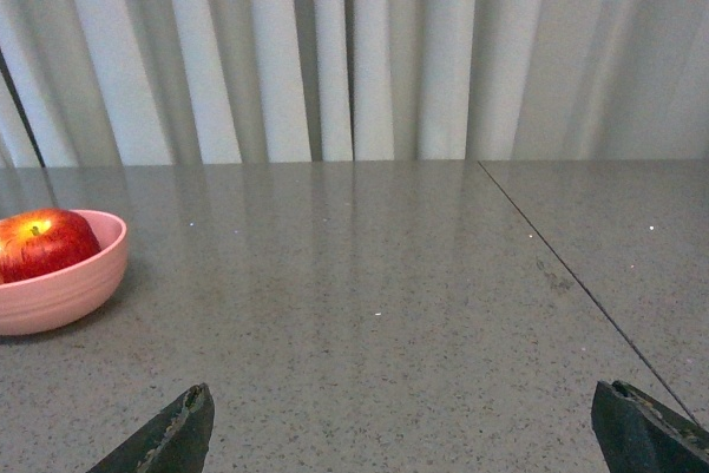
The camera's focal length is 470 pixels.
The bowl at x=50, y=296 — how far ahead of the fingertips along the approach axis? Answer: The bowl at x=50, y=296 is 16.7 cm ahead.
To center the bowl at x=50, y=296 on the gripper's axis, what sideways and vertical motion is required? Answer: Move 19.2 cm to the left and 7.7 cm down.
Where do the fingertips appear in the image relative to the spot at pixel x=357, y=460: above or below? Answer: In the image, the fingertips are above the spot at pixel x=357, y=460.
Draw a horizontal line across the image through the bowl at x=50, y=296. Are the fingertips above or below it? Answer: In the image, the fingertips are below the bowl at x=50, y=296.
